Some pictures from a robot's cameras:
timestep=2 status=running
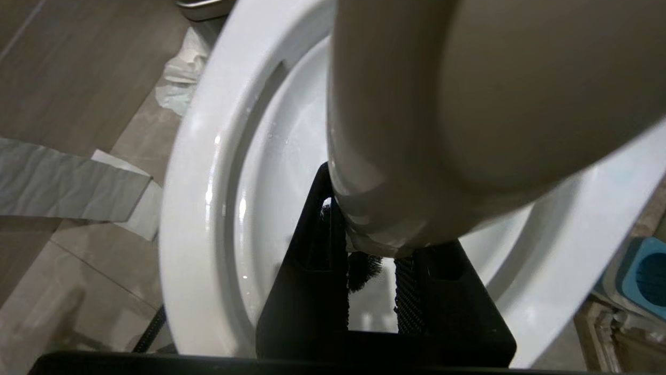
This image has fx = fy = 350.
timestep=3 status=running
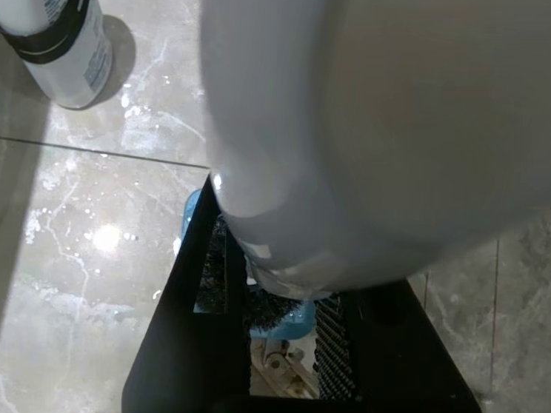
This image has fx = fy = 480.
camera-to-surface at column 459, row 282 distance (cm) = 53.8
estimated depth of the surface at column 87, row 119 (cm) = 48.1
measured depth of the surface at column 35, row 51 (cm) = 32.4
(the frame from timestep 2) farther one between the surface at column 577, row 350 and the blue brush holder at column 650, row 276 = surface at column 577, row 350
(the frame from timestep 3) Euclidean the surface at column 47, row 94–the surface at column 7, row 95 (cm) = 6.1
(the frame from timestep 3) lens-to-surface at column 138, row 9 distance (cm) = 50.0
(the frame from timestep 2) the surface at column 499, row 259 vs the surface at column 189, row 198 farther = surface at column 499, row 259
